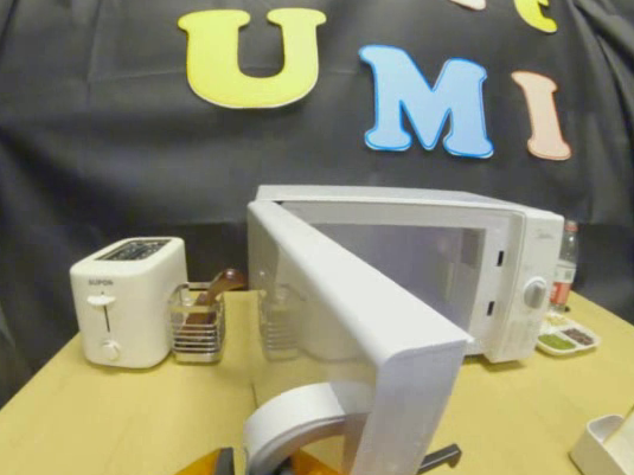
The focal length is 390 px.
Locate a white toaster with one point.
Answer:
(125, 314)

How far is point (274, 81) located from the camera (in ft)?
2.65

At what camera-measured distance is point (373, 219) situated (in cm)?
45.0

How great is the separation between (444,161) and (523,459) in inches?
30.75

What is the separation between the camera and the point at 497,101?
927 mm

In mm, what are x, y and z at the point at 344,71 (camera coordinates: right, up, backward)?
(83, 457, -843)

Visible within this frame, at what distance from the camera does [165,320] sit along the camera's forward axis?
1.751ft

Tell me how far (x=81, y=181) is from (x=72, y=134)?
132mm

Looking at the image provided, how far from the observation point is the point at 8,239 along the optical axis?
70.0 centimetres

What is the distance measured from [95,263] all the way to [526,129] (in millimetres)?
1133

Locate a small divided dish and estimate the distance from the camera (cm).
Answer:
(565,334), 62.7 cm

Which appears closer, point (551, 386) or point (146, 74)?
point (551, 386)

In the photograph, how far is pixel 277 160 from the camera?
840 millimetres

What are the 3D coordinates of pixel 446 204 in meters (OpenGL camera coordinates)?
(0.168, 0.051, -0.471)

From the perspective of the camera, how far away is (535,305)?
0.50m

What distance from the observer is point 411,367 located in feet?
0.34

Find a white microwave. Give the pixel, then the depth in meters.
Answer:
(504, 261), 0.511 meters

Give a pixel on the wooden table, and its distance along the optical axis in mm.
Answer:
[77, 450], 295 mm

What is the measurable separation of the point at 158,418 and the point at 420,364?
0.42 m

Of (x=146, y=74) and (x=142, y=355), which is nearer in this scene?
(x=142, y=355)

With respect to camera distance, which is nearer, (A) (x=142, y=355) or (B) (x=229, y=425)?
(B) (x=229, y=425)

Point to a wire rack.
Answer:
[196, 320]
